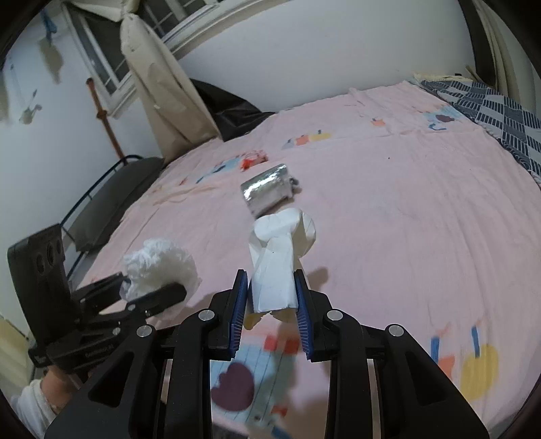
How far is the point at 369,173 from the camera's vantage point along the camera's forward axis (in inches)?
10.76

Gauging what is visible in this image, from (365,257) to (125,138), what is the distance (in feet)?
4.84

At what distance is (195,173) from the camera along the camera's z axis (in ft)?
2.11

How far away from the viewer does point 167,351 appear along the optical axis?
6.1cm

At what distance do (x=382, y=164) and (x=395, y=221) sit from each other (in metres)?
0.12

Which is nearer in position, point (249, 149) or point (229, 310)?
point (229, 310)

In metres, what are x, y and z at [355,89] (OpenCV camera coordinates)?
(0.328, -0.498, 0.590)

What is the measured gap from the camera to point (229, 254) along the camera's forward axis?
282 mm

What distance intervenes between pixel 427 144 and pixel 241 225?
0.35m

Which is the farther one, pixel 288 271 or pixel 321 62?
pixel 321 62

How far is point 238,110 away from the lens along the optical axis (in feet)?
2.69

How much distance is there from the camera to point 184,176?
68.4cm

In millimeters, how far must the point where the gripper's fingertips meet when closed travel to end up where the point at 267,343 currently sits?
83

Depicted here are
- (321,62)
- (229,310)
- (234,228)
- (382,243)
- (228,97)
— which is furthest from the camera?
(228,97)

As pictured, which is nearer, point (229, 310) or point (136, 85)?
point (229, 310)

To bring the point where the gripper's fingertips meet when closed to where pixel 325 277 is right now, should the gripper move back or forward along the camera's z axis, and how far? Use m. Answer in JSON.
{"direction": "forward", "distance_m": 0.066}

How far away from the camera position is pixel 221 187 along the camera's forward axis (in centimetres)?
44.8

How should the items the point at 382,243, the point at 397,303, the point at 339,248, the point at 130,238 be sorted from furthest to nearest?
the point at 130,238 → the point at 339,248 → the point at 382,243 → the point at 397,303

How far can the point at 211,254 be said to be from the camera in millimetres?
300

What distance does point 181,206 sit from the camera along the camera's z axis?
1.609 ft

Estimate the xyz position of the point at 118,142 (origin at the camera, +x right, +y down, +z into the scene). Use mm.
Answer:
(-956, -536, 1018)

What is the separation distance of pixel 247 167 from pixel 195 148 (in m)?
0.69

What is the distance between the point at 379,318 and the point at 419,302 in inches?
1.55

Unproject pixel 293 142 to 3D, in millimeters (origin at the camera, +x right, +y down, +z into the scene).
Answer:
(66, -196, 463)

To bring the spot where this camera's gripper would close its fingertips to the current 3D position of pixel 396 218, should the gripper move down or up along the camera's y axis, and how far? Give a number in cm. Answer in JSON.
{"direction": "up", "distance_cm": 4.4}

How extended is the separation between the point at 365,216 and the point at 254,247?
6.10 inches

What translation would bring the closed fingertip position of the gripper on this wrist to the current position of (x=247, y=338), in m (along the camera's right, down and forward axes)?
(-0.020, 0.074, 0.052)
